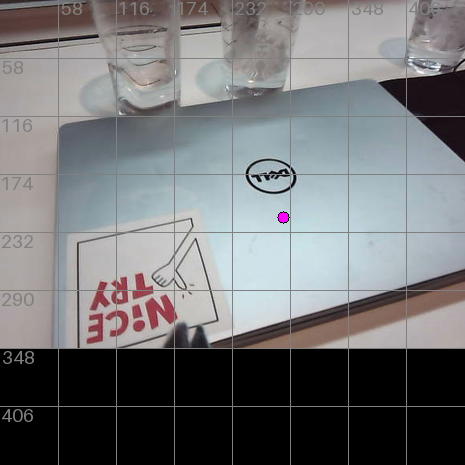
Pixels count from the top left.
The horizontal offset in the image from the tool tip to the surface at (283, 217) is 49 millimeters right.
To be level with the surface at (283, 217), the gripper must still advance 154 millimeters.
